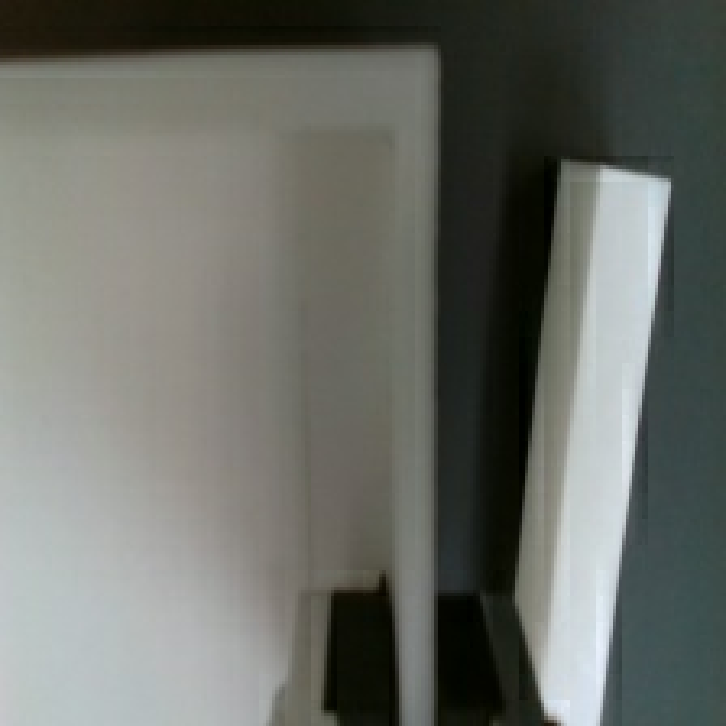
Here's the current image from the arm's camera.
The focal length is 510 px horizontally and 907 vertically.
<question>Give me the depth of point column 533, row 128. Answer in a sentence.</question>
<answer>The image puts point column 533, row 128 at a depth of 17.3 centimeters.</answer>
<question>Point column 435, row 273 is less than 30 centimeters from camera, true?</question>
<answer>yes</answer>
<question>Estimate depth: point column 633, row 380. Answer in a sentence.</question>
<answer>The image puts point column 633, row 380 at a depth of 15.1 centimeters.</answer>
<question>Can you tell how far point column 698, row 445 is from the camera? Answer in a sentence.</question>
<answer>Relative to the camera, point column 698, row 445 sits at a depth of 18.9 centimeters.</answer>
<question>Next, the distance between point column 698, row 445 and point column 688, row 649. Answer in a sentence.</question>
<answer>The Euclidean distance from point column 698, row 445 to point column 688, row 649 measures 4.7 centimeters.</answer>
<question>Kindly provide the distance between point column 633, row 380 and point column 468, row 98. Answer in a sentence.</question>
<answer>Taking depth into account, point column 633, row 380 and point column 468, row 98 are 7.2 centimeters apart.</answer>
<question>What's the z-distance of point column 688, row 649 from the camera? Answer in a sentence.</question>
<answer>The camera is separated from point column 688, row 649 by 19.9 centimeters.</answer>
